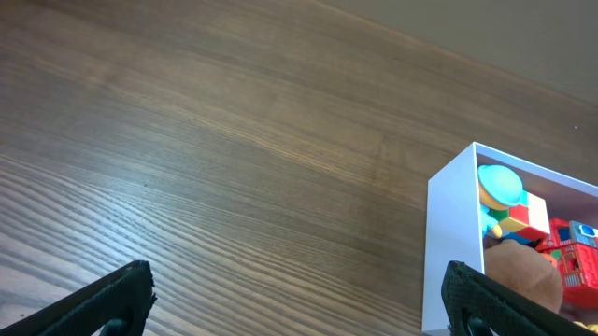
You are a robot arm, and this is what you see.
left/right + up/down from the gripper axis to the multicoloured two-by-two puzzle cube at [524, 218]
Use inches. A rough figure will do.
right by 10, then down by 5

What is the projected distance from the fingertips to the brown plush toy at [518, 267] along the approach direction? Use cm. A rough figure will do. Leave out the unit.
14

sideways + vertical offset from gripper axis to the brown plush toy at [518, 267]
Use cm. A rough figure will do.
right by 21, then down by 14

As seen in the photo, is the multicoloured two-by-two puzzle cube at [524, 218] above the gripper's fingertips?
yes

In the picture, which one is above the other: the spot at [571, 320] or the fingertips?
the fingertips

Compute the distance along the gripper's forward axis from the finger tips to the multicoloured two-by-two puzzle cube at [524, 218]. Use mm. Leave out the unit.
212

